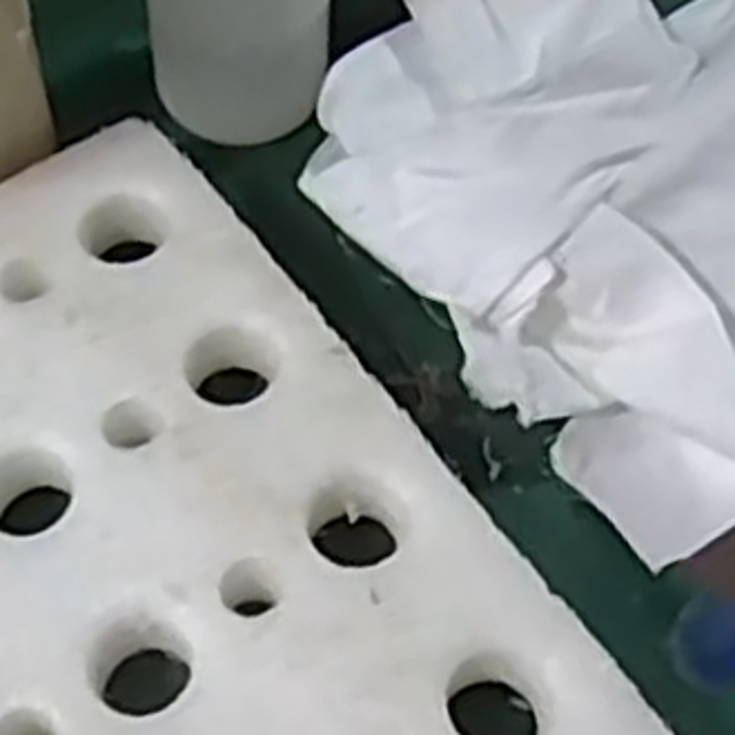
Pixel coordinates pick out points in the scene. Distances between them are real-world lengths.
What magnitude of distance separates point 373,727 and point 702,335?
0.153 meters

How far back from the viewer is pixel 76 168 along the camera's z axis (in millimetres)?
444

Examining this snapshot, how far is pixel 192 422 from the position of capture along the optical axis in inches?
15.75

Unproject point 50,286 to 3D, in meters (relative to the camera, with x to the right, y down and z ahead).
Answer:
(-0.097, -0.025, 0.423)

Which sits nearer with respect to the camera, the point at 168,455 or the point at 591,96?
the point at 168,455

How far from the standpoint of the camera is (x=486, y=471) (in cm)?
43.8

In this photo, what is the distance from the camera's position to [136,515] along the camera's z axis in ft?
1.262

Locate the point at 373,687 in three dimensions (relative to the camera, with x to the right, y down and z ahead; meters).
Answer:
(0.001, 0.082, 0.363)

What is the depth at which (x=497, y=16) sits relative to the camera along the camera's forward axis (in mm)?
476

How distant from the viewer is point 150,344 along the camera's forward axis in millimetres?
414

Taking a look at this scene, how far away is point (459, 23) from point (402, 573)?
198mm

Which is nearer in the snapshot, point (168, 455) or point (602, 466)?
point (168, 455)

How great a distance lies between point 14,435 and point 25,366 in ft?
0.076

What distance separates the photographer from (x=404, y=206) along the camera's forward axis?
442 millimetres

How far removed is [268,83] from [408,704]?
0.213 meters

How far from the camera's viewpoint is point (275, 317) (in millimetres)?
417

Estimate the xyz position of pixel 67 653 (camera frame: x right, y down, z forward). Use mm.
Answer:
(-79, 75, 366)

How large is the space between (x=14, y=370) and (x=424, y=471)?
124 mm

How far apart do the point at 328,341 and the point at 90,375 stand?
0.071m

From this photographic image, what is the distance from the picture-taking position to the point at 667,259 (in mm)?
432

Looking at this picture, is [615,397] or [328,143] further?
[328,143]
